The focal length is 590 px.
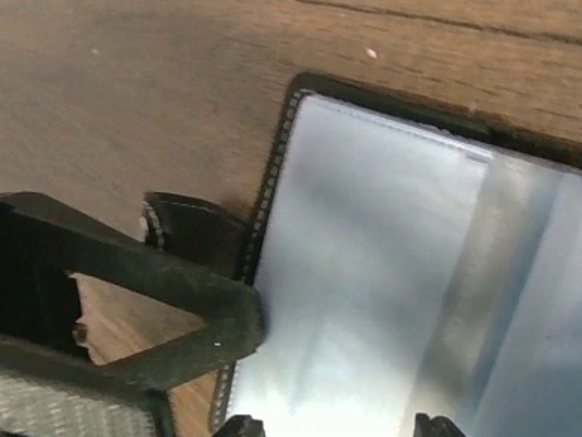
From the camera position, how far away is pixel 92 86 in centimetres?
23.2

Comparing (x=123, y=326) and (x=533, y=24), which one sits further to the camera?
(x=123, y=326)

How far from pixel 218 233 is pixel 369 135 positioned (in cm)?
5.7

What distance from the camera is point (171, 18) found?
7.57 inches

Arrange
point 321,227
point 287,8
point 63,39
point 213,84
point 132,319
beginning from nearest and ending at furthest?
point 321,227
point 287,8
point 213,84
point 132,319
point 63,39

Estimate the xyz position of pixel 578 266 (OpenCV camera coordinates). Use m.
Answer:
(0.045, 0.008, 0.089)

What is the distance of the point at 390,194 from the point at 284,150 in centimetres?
3.9

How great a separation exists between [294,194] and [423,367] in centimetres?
5.0

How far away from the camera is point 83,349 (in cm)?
17.1

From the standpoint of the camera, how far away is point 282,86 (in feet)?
0.505

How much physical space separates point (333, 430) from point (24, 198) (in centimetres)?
10.0

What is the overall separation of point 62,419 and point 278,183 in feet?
0.251

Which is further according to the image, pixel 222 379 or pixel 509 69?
pixel 222 379

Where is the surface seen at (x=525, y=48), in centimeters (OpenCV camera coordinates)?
(4.3, -3.1, 10.6)

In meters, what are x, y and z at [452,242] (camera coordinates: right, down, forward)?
(0.030, 0.004, 0.105)

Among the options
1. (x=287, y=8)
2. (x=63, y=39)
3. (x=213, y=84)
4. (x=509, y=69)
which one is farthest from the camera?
(x=63, y=39)

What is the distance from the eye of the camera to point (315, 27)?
0.477 feet

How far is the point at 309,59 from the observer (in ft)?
0.481

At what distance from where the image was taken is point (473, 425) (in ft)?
0.332

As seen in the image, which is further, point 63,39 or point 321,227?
point 63,39

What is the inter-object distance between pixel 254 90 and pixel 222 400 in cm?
8.6

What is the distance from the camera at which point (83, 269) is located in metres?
0.148

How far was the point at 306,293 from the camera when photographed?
133 millimetres
